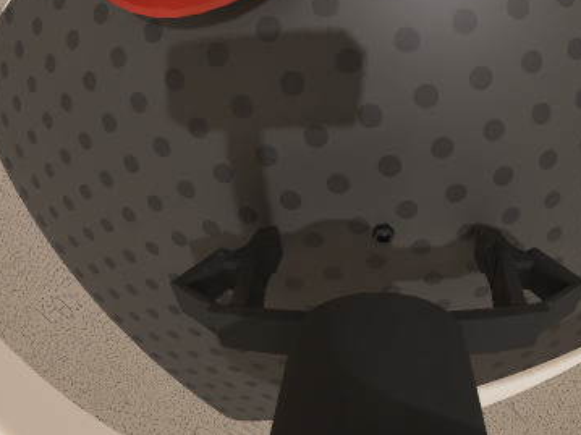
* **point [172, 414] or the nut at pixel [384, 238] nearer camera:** The nut at pixel [384, 238].
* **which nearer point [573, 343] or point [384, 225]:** Point [384, 225].
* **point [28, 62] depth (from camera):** 154 mm.
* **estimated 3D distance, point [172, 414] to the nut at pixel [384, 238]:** 2855 mm.
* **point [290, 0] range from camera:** 116 mm.
